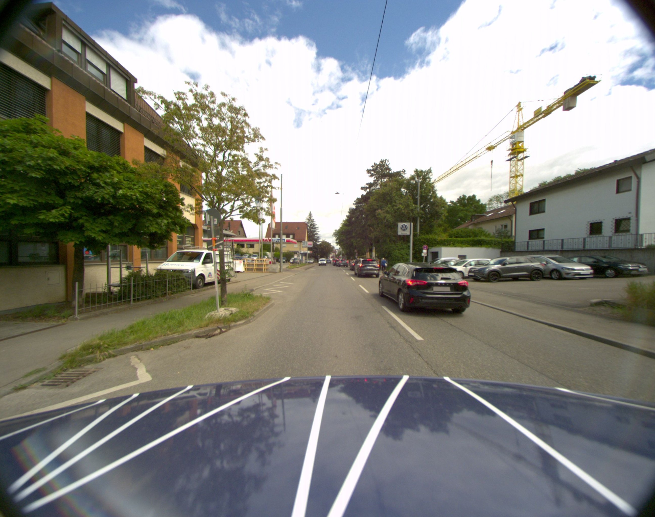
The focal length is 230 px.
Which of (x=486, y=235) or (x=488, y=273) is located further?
(x=486, y=235)

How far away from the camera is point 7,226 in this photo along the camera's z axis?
4.97 meters

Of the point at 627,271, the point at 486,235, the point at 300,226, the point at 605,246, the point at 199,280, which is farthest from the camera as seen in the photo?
the point at 300,226

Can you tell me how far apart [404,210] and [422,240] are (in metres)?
4.57

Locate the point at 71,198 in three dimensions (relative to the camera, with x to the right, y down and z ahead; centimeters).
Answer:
(-562, -138, 503)

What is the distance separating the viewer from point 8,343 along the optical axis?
442 cm

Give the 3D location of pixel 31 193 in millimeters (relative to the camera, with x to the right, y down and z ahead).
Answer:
(-5790, -1313, 4478)

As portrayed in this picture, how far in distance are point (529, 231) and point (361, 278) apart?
19.3 metres

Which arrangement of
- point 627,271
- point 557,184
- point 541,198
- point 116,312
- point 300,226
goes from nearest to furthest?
point 116,312 < point 627,271 < point 557,184 < point 541,198 < point 300,226

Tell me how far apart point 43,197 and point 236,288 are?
810 centimetres

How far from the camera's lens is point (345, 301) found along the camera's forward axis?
29.0 feet

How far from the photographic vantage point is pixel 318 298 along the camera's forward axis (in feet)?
32.2

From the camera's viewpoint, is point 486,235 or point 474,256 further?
point 486,235

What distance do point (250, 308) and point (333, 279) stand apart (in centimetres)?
1165

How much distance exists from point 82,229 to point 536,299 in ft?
46.5

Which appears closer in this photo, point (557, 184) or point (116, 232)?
point (116, 232)

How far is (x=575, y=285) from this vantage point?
39.1ft

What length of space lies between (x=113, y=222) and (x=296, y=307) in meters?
5.44

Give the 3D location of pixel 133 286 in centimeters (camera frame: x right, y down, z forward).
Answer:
(-605, 78, 711)

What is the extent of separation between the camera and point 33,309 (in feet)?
22.2

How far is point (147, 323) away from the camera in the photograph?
17.2ft

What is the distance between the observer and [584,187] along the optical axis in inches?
739

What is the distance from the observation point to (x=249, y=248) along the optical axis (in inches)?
2905
